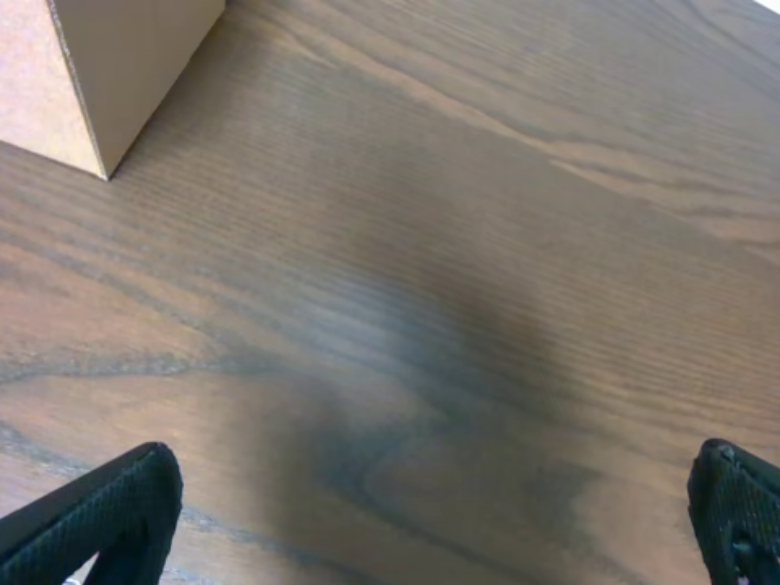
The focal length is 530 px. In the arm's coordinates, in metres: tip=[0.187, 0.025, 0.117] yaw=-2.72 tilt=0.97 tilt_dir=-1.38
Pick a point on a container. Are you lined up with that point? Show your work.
Container: at (62, 67)
Where the gripper would land if it went straight down: (321, 534)
Offset right in the image ≈ -0.115 m
Offset up in the image ≈ 0.138 m
Image right, in the arm's axes = (cos(yaw), sin(yaw)) = (cos(-2.72), sin(-2.72)) = (-0.912, -0.409)
Image up, in the arm's axes = (-sin(yaw), cos(yaw)) = (0.409, -0.912)
Move = offset right × image right + offset up × image up = -0.115 × (-0.912, -0.409) + 0.138 × (0.409, -0.912) = (0.161, -0.079) m
Target = tip + move = (0.187, 0.025) + (0.161, -0.079) = (0.348, -0.054) m
Distance to move = √(0.161² + (-0.079)²) = 0.179 m
Lined up (within 0.02 m)? 0.179 ≥ 0.02, so no
